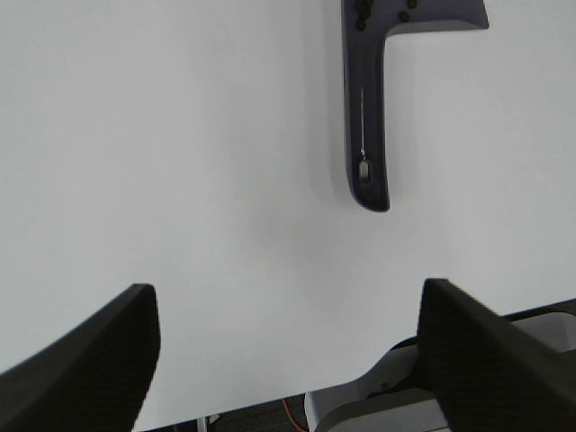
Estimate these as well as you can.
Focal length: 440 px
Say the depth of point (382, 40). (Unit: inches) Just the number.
14.4

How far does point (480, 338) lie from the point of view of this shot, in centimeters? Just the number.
8.8

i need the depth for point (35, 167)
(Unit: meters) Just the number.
0.383

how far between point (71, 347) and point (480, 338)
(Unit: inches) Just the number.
3.1

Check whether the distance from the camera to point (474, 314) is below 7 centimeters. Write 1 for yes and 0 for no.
0

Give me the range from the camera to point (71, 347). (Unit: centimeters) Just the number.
8.5

